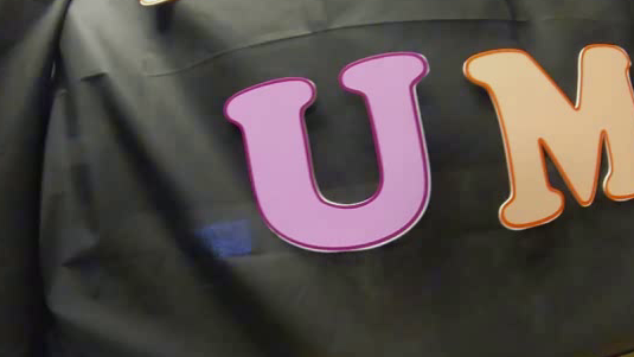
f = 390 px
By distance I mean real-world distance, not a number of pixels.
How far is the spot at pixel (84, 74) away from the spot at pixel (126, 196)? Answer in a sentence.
The estimated distance from the spot at pixel (126, 196) to the spot at pixel (84, 74) is 30.7cm.
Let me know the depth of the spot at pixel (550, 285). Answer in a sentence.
The distance from the camera to the spot at pixel (550, 285) comes out to 50.7cm.
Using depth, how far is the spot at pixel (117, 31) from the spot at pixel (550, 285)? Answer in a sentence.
The spot at pixel (117, 31) and the spot at pixel (550, 285) are 97.3cm apart.
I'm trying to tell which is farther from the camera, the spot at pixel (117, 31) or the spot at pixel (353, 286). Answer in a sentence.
Between the spot at pixel (117, 31) and the spot at pixel (353, 286), the more distant from the lens is the spot at pixel (117, 31).
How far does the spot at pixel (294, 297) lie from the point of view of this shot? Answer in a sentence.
Seen from the camera, the spot at pixel (294, 297) lies at a depth of 58.1cm.
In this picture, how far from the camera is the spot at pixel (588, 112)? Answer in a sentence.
The spot at pixel (588, 112) appears at a camera distance of 50.8cm.
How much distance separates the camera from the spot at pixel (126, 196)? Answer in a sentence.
Along the camera's viewing axis, the spot at pixel (126, 196) is 60.8cm out.
